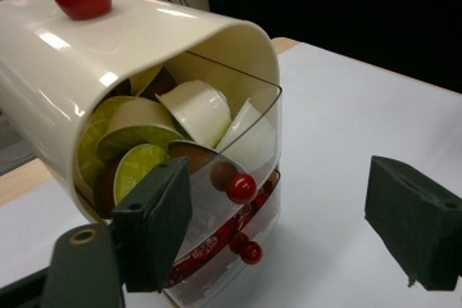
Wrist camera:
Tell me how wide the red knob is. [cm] 1.7 cm
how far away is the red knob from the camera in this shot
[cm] 14.8 cm
